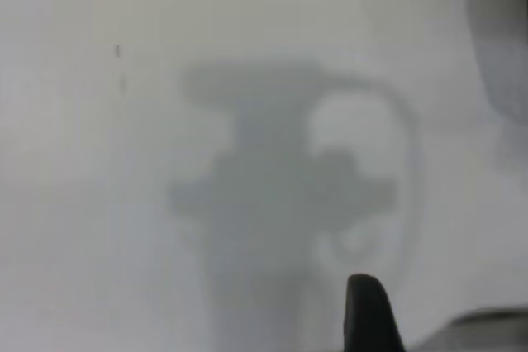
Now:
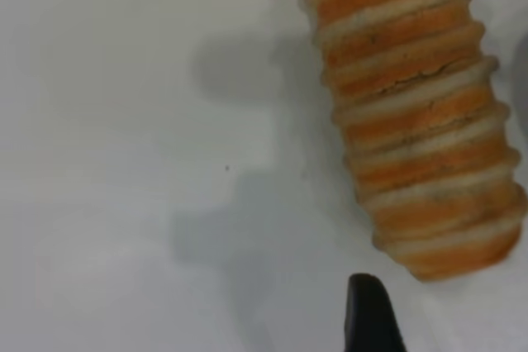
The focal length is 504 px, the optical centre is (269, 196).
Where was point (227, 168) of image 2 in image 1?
out of view
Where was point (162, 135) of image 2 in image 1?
out of view
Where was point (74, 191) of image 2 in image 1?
out of view
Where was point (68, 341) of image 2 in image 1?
out of view
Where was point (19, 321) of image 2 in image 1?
out of view
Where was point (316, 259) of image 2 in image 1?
out of view
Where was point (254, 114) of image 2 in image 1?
out of view
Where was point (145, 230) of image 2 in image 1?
out of view
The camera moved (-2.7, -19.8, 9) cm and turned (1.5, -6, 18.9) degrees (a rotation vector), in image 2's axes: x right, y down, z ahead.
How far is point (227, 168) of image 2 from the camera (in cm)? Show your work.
Match in image 1: out of view, so can't triangulate
Depth ≈ 24.3 cm
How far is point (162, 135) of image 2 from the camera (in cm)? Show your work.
Match in image 1: out of view, so can't triangulate
Depth ≈ 24.2 cm
